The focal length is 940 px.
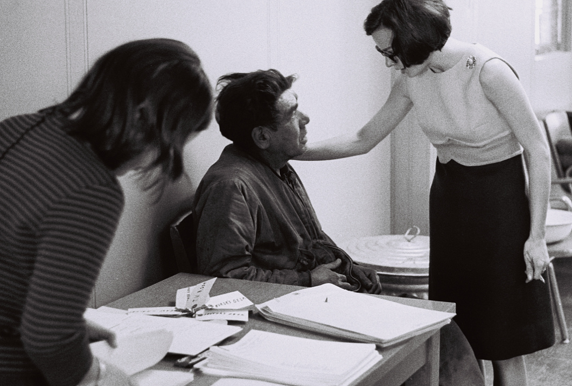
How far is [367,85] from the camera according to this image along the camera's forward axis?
4356mm

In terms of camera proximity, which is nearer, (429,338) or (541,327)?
(429,338)

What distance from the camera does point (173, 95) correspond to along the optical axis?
1.55 metres

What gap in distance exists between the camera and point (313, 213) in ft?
9.96

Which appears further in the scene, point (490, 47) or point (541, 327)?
point (490, 47)

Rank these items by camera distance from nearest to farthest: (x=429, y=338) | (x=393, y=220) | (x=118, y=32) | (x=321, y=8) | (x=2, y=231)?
1. (x=2, y=231)
2. (x=429, y=338)
3. (x=118, y=32)
4. (x=321, y=8)
5. (x=393, y=220)

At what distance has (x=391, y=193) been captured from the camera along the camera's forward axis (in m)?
4.73

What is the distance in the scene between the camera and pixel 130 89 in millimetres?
1528

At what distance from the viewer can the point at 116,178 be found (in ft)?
4.99

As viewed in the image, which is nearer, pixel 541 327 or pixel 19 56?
pixel 19 56

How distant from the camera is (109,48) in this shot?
2.67 metres

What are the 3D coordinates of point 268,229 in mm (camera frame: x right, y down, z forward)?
(-52, 107, 2793)

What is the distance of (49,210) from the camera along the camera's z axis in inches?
57.5

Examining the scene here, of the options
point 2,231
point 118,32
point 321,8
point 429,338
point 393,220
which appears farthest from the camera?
point 393,220

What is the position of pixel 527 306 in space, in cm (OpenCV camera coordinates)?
(73, 34, 286)

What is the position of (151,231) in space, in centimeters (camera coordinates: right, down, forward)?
(-42, 12, 293)

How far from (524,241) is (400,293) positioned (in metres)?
0.67

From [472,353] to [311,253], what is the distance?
571 mm

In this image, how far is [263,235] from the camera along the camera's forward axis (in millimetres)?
2788

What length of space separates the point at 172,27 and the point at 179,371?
141 centimetres

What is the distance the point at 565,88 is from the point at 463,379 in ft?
16.4

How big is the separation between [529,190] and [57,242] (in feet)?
5.90

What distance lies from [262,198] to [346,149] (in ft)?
1.52
